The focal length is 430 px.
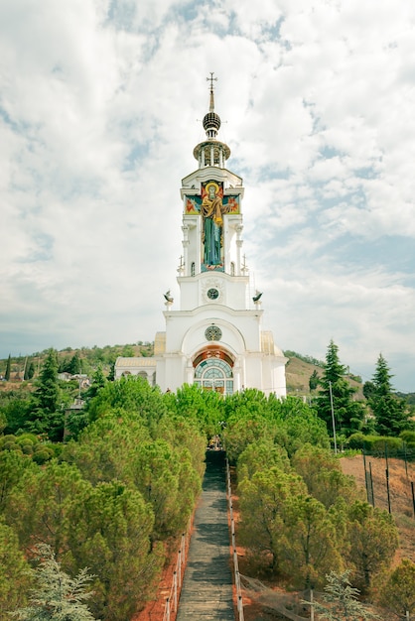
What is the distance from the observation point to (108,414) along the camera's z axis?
17484 mm

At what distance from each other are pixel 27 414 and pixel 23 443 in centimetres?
778

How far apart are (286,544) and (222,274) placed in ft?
83.6

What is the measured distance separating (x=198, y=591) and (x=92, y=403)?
12.8 meters

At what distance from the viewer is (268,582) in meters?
11.7

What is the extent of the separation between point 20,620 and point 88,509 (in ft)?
7.82

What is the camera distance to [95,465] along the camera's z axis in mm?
13227

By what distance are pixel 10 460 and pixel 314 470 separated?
9617mm

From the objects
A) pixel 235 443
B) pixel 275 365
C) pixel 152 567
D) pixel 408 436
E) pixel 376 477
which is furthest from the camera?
pixel 275 365

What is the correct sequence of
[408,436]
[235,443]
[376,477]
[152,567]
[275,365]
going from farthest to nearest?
[275,365] → [408,436] → [376,477] → [235,443] → [152,567]

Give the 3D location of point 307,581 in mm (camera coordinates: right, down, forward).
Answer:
(2296, 6247, 9953)

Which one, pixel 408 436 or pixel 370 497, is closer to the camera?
pixel 370 497

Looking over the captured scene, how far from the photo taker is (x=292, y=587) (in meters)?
10.9

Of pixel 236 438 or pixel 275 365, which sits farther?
pixel 275 365

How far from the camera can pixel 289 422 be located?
21.5m

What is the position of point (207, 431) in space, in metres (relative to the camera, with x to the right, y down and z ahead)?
(0.03, 6.32, 22.67)

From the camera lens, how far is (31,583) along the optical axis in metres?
8.21

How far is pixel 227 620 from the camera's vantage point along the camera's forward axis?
32.6ft

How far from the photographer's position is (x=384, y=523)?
11398 millimetres

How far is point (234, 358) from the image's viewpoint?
1240 inches

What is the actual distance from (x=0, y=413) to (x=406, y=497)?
1058 inches

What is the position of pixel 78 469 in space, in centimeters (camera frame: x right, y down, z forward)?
(-359, 445, 1209)

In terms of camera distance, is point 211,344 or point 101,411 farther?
point 211,344
